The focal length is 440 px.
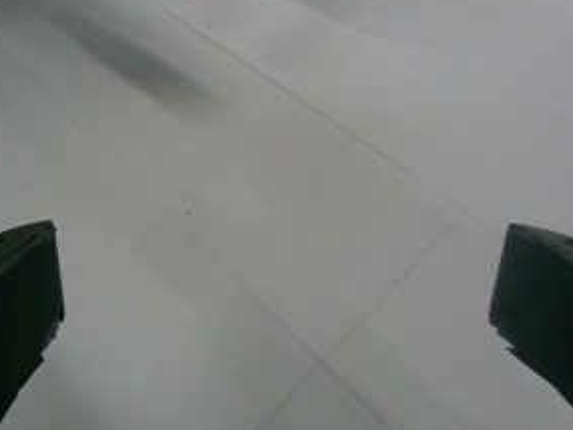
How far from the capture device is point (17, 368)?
0.069 metres

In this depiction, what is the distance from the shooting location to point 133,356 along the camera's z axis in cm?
17.0

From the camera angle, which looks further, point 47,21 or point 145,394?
point 47,21

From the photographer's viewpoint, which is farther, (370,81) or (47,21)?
(47,21)

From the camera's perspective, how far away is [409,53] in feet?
0.823

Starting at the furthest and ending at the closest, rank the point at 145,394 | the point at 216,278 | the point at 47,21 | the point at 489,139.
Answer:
the point at 47,21 → the point at 489,139 → the point at 216,278 → the point at 145,394

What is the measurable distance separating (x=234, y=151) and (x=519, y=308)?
15.4 cm

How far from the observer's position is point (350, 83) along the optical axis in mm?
240

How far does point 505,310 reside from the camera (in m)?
0.095

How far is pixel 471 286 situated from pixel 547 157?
7.9 centimetres

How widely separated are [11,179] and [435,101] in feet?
0.730

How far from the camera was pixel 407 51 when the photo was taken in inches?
9.92

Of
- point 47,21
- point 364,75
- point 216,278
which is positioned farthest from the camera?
point 47,21

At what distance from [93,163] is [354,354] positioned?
0.155 meters

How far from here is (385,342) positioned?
0.576ft

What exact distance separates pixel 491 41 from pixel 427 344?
177 mm

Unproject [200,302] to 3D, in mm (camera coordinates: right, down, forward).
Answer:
(-37, 37, 182)

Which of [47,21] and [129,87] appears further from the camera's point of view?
[47,21]

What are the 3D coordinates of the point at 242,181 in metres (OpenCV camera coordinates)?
(-0.022, -0.016, 0.210)

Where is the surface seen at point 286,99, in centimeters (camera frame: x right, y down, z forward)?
(-0.1, -6.2, 23.5)

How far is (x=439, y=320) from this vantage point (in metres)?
0.180

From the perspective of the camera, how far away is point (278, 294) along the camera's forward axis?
7.24 inches

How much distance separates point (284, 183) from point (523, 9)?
0.181 metres
